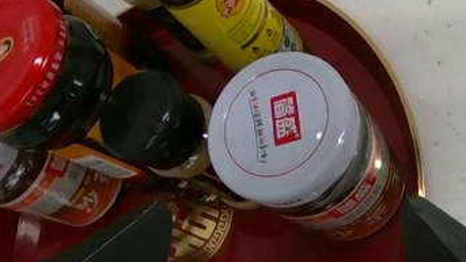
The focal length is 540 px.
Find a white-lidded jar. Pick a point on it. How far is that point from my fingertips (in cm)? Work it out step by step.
Where the fingertips would meet: pixel (284, 211), depth ~ 14.9 cm
White-lidded jar: pixel (290, 137), depth ~ 20.1 cm
Ahead = object depth - fingertip depth = 20.1 - 14.9 = 5.2 cm
Right of the fingertips ~ 0.0 cm
Down from the fingertips ~ -2.1 cm
Distance = sqrt(ahead**2 + right**2 + down**2) = sqrt(5.2**2 + 0.0**2 + (-2.1)**2) = 5.6 cm
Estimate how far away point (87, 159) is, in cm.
26.5
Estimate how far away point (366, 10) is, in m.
0.325
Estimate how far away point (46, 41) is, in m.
0.217
